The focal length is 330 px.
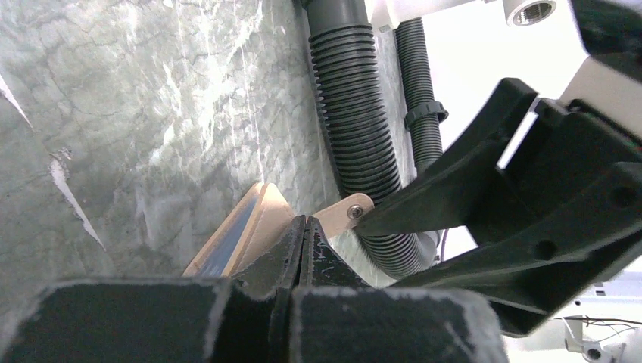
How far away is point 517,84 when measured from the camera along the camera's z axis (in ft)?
0.545

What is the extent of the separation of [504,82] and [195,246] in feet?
0.564

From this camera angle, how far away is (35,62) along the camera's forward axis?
3.53 inches

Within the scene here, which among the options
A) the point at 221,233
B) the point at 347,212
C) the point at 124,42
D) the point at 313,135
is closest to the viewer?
the point at 124,42

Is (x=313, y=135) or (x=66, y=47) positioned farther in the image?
(x=313, y=135)

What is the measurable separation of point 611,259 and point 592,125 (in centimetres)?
5.6

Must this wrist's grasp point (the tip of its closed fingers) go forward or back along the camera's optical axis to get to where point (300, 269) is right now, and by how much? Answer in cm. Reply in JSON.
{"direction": "back", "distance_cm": 6.3}

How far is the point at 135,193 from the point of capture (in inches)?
4.39

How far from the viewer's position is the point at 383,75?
1.435 feet

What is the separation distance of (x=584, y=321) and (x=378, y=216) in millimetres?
878

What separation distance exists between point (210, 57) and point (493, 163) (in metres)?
0.158

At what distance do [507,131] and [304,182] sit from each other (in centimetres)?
12.1

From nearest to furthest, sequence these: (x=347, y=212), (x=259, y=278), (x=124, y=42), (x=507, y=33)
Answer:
(x=259, y=278) → (x=124, y=42) → (x=347, y=212) → (x=507, y=33)

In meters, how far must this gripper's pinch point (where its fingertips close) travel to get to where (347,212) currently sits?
0.054

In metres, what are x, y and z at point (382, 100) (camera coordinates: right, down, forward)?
(0.047, -0.063, 0.247)

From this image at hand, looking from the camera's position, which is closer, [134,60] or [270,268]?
[270,268]

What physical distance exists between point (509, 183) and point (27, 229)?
20.8 cm

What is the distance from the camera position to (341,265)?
8.9cm

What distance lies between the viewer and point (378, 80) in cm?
24.1

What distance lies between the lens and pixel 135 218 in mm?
110

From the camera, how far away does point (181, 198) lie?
0.128m

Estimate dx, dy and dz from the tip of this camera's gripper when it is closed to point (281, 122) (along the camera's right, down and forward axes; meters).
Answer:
(-0.018, -0.054, 0.050)

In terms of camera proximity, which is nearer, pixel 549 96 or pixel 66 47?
pixel 66 47

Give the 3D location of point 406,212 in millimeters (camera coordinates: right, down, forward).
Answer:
(52, 18, 197)

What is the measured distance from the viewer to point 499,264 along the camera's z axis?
0.461ft

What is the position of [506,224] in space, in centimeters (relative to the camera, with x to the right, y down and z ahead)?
(10.6, 2.4, 18.5)

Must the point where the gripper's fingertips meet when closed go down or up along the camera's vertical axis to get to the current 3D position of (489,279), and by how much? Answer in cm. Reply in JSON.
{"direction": "down", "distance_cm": 2.9}
